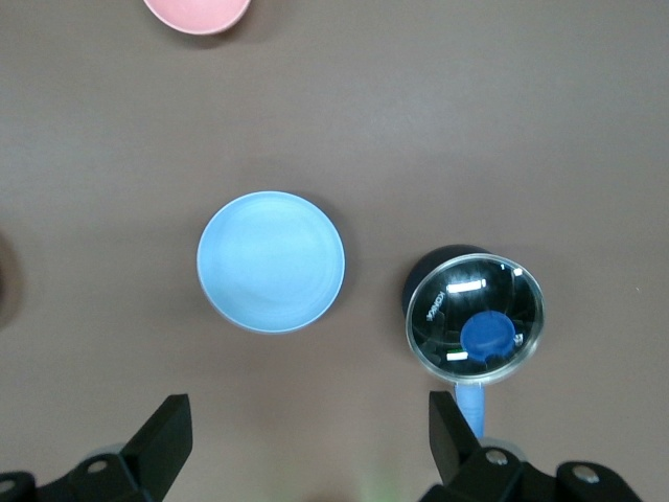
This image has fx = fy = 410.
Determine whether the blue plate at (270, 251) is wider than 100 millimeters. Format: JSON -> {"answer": true}
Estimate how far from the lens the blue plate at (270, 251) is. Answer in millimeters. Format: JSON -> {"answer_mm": 568}
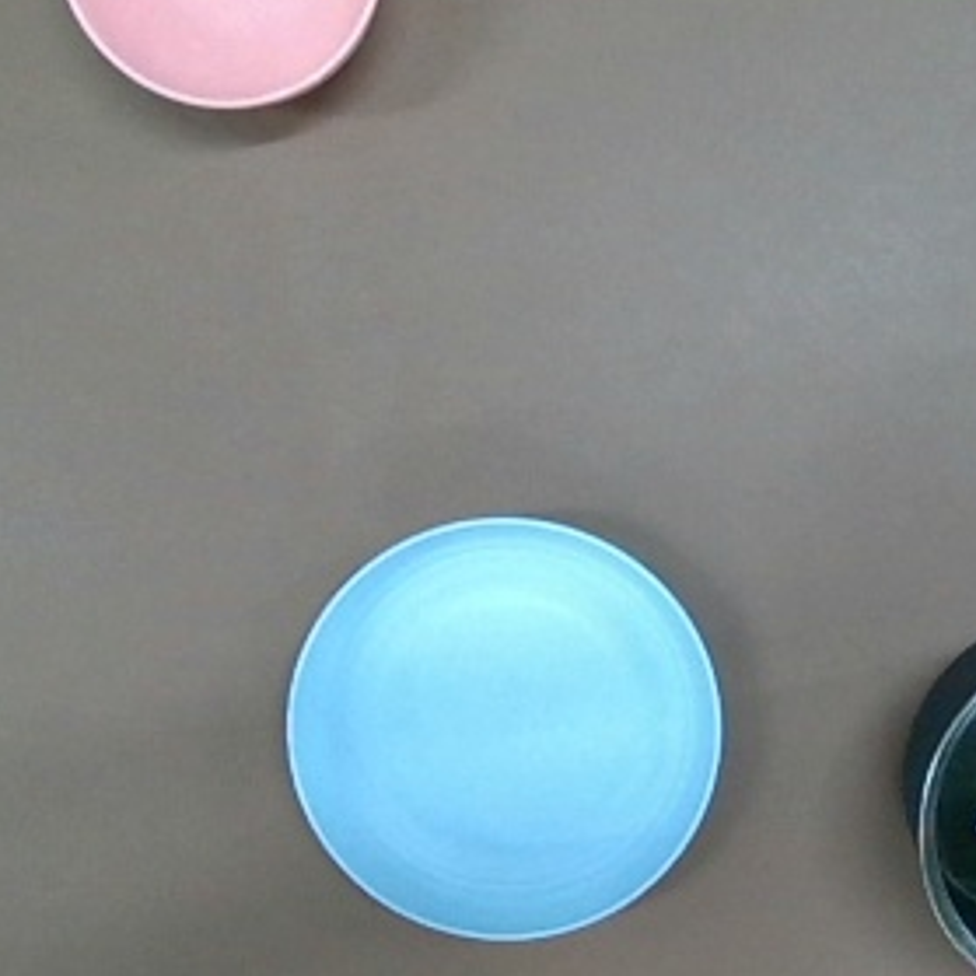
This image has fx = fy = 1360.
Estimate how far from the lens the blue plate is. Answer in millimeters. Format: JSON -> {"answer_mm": 642}
